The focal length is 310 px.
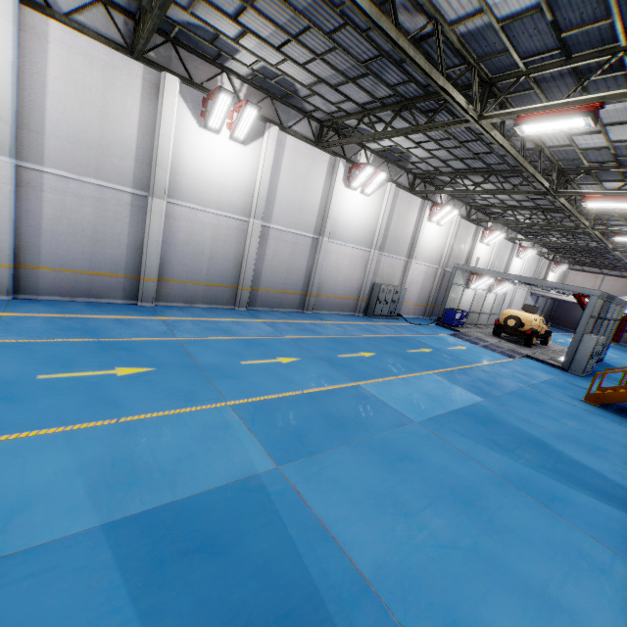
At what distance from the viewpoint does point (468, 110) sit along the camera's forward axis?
8.66 m

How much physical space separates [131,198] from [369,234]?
12.3 m

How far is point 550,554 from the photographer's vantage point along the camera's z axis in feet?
15.1

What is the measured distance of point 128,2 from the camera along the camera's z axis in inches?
358

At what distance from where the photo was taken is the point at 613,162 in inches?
475

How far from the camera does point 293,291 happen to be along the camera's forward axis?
1634 centimetres

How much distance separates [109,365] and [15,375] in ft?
5.07

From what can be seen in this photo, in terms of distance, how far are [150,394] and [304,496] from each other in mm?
3762

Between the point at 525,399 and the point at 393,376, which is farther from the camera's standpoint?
the point at 525,399

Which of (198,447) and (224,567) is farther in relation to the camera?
(198,447)

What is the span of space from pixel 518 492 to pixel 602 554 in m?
1.26

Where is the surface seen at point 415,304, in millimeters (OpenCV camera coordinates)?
(7684, -699, 23531)

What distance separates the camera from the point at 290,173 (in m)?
14.3

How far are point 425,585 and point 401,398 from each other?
5.32 metres

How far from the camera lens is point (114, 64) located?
31.7 ft

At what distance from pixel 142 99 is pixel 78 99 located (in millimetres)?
1793

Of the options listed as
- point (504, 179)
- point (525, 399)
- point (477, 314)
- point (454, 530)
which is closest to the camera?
point (454, 530)

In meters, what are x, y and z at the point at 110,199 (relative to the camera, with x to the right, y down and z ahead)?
(-6.87, -3.86, 10.60)

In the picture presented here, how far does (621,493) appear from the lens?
661 cm

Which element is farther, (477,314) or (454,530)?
(477,314)

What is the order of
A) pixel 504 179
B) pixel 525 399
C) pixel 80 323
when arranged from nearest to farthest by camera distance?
1. pixel 80 323
2. pixel 525 399
3. pixel 504 179

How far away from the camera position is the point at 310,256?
16.3m

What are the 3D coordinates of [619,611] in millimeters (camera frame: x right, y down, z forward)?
(3870, 3771, 3963)
